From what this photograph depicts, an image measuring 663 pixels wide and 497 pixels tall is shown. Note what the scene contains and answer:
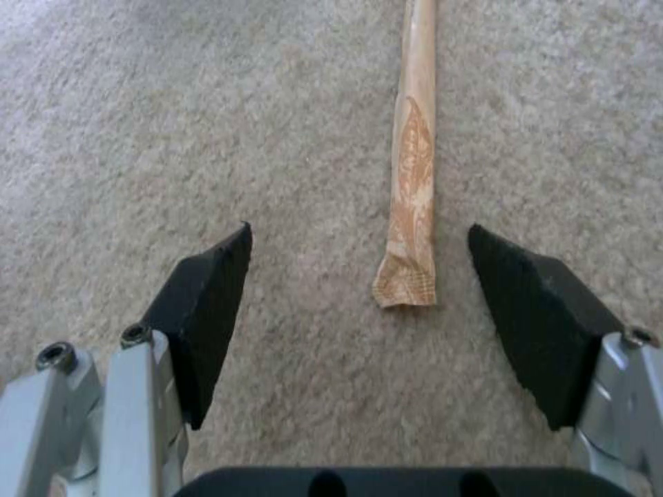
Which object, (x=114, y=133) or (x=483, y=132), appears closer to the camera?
(x=483, y=132)

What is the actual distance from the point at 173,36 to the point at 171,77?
0.126ft

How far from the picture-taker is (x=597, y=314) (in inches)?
3.27

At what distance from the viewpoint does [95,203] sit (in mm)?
187

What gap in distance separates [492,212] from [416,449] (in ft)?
0.231

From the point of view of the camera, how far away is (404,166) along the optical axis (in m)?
0.128

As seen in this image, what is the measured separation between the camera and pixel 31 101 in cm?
25.7

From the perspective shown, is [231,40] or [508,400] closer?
[508,400]

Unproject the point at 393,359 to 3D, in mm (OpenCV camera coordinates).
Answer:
(21, 28, 115)

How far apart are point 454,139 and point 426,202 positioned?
0.037 m

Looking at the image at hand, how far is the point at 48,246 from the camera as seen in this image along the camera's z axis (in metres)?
0.182

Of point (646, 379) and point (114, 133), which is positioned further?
point (114, 133)

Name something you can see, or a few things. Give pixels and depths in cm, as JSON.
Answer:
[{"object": "tan paper-wrapped stick", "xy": [414, 173], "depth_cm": 12.4}]

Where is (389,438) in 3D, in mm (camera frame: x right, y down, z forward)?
(19, 45, 106)

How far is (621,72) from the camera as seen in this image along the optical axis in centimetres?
13.6

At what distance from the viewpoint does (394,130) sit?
151mm

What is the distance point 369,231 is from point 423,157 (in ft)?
0.098

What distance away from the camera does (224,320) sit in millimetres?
111
